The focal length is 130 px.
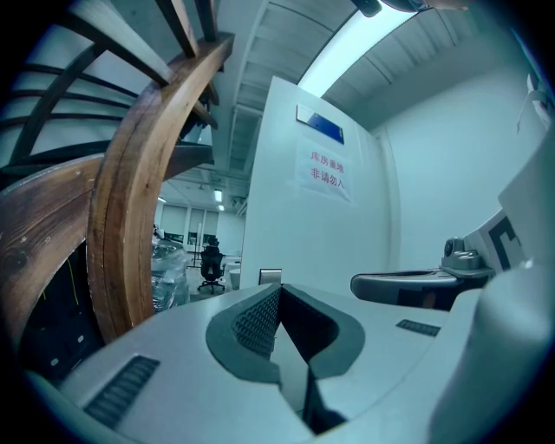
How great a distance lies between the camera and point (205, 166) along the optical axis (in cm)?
202.4

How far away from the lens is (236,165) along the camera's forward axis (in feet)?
7.253

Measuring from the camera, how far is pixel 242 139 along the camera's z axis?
5.416 ft

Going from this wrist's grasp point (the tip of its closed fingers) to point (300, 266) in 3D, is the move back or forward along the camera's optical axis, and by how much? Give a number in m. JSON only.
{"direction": "forward", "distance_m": 0.308}

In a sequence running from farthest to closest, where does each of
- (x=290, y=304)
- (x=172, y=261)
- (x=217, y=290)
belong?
(x=217, y=290) → (x=172, y=261) → (x=290, y=304)

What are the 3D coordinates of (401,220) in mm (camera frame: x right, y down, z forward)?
(741, 0, 623)

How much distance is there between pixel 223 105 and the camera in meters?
0.887

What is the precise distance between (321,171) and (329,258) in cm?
34.0

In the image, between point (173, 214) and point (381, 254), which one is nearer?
point (381, 254)

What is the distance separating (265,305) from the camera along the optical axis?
7.7 centimetres

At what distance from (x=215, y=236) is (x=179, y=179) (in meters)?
1.728

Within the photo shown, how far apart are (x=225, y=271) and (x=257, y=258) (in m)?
3.584

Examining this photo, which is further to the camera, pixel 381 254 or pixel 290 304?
pixel 381 254

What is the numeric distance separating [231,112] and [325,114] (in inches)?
37.31

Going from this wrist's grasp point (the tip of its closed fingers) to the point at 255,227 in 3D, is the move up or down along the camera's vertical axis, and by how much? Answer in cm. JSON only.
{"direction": "up", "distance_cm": 3.4}

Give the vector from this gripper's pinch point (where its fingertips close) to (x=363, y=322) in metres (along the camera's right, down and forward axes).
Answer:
(0.033, -0.004, -0.063)

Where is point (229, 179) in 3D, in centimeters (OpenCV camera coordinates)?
(-105.3, -88.0, 259.3)

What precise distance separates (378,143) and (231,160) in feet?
7.134

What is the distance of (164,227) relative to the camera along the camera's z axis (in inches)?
113.07

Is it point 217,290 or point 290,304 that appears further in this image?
point 217,290

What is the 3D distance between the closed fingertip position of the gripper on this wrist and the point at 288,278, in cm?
31.8

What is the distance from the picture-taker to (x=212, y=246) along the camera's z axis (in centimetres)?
273.1

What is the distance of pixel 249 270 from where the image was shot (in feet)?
1.159

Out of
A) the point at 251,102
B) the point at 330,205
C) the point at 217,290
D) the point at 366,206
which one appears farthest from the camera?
the point at 217,290

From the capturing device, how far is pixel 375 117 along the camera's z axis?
75.5 centimetres

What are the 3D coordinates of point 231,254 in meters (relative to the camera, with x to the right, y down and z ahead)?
(-1.310, 0.920, 3.377)

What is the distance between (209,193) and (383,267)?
3.778 metres
